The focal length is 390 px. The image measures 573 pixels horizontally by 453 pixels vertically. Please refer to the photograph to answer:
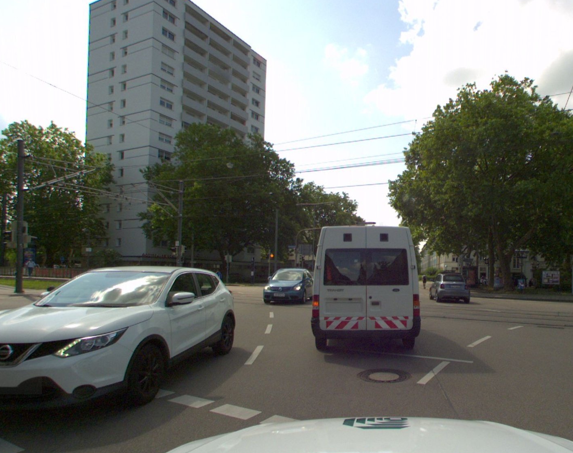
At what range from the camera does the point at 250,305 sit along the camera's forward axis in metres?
16.2

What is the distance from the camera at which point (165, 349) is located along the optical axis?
17.0ft

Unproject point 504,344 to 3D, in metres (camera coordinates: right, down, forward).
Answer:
(4.41, 2.35, 7.15)

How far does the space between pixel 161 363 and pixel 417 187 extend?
31.0 m

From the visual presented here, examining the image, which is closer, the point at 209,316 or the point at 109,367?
the point at 109,367

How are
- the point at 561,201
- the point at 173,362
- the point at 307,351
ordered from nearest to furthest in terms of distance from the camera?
the point at 173,362, the point at 307,351, the point at 561,201

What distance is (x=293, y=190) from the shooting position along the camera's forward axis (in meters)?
57.8

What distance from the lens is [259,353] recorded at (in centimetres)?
718

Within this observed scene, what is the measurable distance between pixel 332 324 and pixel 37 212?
63605mm

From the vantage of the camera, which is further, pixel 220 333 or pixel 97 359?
pixel 220 333

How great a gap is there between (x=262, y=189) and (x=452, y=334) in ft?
149

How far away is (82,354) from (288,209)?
53.1 meters

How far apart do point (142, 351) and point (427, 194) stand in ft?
104

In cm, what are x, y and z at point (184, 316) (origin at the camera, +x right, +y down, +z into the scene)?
(-134, 123, 573)

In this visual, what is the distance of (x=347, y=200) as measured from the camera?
3115 inches

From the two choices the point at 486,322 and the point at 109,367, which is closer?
the point at 109,367

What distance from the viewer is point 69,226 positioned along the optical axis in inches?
2722

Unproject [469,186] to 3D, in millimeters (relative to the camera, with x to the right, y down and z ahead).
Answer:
(14317, -3203, 29138)

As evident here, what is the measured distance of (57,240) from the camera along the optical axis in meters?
63.3

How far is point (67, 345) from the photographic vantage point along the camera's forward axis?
15.2ft

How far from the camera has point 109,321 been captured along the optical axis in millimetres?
4795

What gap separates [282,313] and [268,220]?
38.1m

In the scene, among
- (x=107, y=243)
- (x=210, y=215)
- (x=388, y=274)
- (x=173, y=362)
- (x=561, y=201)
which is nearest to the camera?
(x=173, y=362)
